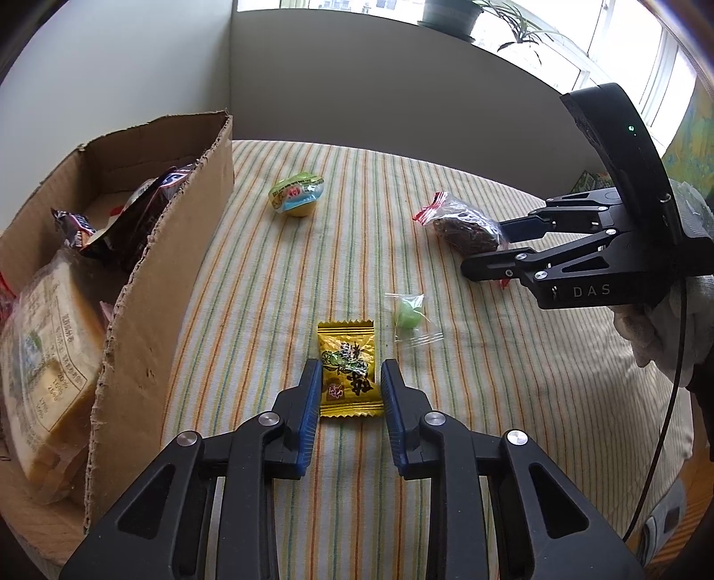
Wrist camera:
Of the yellow jelly cup at pixel (x=297, y=199) and point (x=128, y=290), nearest the camera position is point (x=128, y=290).
The segment joining the open cardboard box at pixel (x=147, y=286) and the yellow jelly cup at pixel (x=297, y=199) has a length of 11.6 cm.
The direct distance between the yellow candy packet at pixel (x=348, y=370) and point (x=188, y=99) works out to 53.6 cm.
The actual distance between point (x=422, y=100) and point (x=390, y=318) is close to 63.5 cm.
Comparing the open cardboard box at pixel (x=147, y=286) and point (x=390, y=318), the more distant object is point (x=390, y=318).
